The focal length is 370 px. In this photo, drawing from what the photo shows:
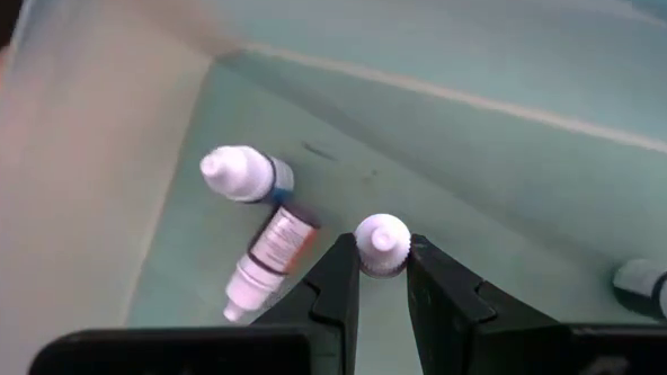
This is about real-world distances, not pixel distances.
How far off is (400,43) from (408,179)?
5.6 cm

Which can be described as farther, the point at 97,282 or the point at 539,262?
the point at 97,282

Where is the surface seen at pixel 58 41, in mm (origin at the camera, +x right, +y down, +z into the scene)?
(-134, -71, 181)

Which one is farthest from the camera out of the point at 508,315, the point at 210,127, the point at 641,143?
the point at 210,127

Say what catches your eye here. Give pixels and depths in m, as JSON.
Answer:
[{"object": "small bottle", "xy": [383, 244], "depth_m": 0.092}]

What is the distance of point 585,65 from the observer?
0.133 meters

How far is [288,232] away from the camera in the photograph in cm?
13.1

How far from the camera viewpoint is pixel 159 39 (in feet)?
0.557

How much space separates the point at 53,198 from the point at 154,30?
9.2 centimetres

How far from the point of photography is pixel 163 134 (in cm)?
16.6

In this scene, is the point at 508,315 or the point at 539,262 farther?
the point at 539,262

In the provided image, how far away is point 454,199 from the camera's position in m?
0.139

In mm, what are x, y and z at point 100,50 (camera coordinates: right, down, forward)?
(-110, -65, 175)

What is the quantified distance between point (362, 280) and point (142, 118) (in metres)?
0.122

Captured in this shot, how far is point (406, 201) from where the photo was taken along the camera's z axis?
14.3 cm

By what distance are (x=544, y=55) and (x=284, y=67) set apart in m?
0.104

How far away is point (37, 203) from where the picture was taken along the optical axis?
6.91 inches

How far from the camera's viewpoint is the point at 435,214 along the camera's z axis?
0.140 metres
